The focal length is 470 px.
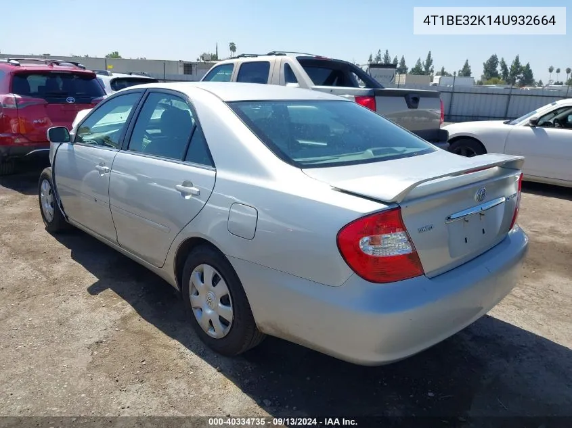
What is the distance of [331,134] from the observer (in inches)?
121

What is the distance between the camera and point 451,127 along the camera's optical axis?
8.28 m

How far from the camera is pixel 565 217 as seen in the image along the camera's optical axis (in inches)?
243

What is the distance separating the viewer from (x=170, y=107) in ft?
11.0

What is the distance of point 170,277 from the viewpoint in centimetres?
322

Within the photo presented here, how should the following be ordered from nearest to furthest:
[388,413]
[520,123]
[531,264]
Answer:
[388,413]
[531,264]
[520,123]

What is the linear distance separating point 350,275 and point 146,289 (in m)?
2.26

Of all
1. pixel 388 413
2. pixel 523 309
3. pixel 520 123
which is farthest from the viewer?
pixel 520 123

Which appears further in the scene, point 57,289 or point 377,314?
point 57,289

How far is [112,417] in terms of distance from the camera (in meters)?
2.44

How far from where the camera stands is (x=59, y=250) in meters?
4.64

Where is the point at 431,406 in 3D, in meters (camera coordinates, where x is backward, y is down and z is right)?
(-2.55, 1.04, 0.79)

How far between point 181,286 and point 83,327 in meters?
0.76

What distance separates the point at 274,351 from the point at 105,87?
9.15m

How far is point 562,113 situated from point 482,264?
5886 mm

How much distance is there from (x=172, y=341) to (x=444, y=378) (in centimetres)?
172

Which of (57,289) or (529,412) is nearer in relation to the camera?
(529,412)

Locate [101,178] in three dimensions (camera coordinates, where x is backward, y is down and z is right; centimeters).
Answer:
(-375, -28, -147)

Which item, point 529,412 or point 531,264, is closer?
point 529,412

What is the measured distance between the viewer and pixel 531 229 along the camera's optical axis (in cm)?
562

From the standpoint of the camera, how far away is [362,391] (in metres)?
2.65

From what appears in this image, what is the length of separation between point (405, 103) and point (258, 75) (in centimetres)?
242

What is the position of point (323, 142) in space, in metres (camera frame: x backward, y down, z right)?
(-2.97, -0.45, 0.23)
